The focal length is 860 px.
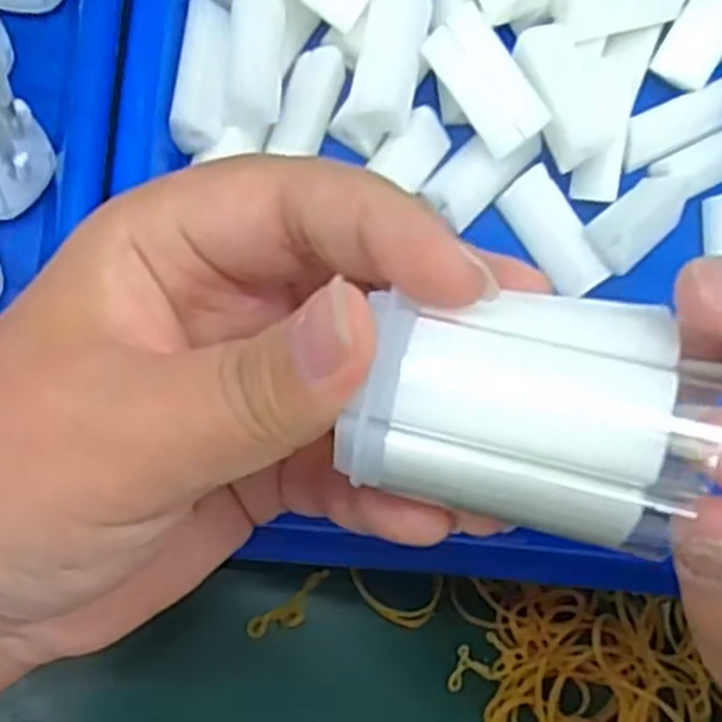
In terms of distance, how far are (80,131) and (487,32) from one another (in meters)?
0.132

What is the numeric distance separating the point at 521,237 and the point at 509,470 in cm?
17.6

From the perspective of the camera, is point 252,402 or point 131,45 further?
point 131,45

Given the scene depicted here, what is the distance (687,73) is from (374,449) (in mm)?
238

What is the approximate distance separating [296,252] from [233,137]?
13.1cm

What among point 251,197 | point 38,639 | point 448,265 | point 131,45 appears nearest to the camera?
point 448,265

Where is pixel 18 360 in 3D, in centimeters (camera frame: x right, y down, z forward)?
(-6.7, 0.0, 16.8)

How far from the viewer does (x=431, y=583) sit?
11.27 inches

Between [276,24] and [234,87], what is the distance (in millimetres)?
30

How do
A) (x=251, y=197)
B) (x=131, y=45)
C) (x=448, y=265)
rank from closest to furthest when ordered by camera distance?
(x=448, y=265) < (x=251, y=197) < (x=131, y=45)

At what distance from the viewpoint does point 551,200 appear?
30.6cm

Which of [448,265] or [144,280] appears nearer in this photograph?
[448,265]

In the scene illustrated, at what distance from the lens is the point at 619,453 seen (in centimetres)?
14.5

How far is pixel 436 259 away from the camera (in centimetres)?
14.6

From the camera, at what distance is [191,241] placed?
0.174 meters

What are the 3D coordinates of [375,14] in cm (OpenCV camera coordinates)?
(0.4, -10.9, 29.6)

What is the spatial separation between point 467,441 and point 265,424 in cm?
3.5

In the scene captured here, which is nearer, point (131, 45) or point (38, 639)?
point (38, 639)

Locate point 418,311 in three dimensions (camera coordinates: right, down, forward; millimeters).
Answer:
(10, -8, 153)

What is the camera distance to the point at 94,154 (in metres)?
0.267

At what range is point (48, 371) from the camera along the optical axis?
161mm

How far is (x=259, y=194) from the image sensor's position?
16.8 centimetres

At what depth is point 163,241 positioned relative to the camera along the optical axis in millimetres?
175
